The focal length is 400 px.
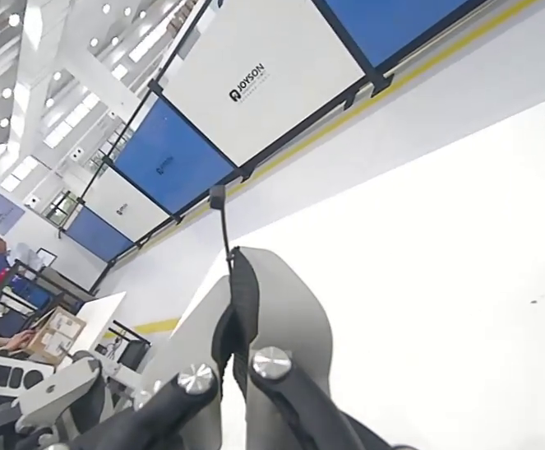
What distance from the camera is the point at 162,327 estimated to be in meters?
2.529

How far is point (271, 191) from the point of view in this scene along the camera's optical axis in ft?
8.618

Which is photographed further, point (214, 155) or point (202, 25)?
point (214, 155)

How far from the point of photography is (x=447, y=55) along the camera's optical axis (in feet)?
6.578

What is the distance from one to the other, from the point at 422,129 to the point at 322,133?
92.0 centimetres

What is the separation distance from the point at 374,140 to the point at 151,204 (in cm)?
279.8

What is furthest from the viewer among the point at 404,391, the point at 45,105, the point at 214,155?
the point at 45,105

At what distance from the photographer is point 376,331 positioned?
1.070ft

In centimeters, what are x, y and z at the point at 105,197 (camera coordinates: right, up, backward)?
(-197.3, 30.6, -431.8)

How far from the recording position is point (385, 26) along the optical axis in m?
2.263

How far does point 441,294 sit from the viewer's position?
1.004 ft

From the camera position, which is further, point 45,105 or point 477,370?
point 45,105

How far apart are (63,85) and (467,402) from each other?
22.734ft

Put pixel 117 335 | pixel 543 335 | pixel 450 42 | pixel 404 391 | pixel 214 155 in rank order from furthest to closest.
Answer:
pixel 214 155, pixel 117 335, pixel 450 42, pixel 404 391, pixel 543 335

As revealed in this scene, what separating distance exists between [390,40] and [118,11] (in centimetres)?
532.5

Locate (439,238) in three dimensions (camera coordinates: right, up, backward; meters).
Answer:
(0.150, -0.016, -0.351)

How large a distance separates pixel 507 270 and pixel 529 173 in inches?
3.82

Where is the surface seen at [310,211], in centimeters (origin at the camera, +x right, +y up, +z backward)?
(5.7, 1.6, -57.9)

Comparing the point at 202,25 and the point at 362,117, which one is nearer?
the point at 362,117

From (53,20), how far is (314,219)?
6760 mm

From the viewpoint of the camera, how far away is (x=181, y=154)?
3509 mm

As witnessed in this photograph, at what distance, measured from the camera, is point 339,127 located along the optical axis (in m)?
2.429

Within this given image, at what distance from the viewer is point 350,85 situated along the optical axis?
255.6 centimetres
